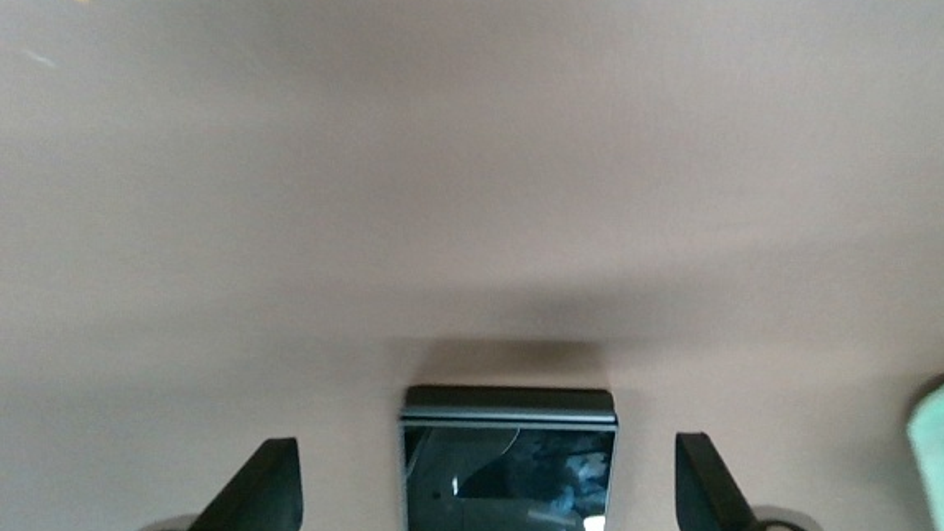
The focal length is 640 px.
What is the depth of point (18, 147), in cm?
18.4
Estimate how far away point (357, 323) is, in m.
0.21
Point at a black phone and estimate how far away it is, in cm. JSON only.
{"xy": [505, 466], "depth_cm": 21.4}
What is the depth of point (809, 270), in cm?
20.8
